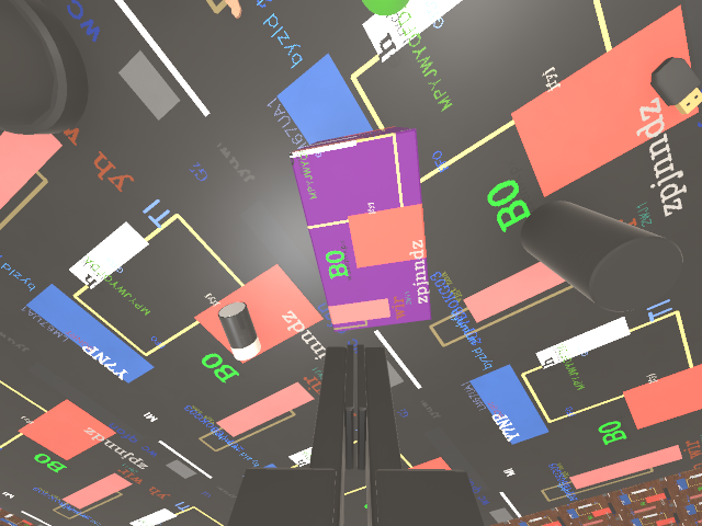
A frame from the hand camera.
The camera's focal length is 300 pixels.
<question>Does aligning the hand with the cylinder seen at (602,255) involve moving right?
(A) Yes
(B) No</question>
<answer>(A) Yes</answer>
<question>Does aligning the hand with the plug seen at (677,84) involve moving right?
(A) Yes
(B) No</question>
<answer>(A) Yes</answer>
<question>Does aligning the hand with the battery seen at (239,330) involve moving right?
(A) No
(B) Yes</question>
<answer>(A) No</answer>
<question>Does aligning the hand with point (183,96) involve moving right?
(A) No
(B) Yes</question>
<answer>(A) No</answer>
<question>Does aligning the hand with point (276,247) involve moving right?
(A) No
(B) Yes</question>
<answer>(A) No</answer>
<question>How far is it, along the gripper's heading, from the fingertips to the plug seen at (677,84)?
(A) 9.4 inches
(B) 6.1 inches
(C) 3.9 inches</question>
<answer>(B) 6.1 inches</answer>
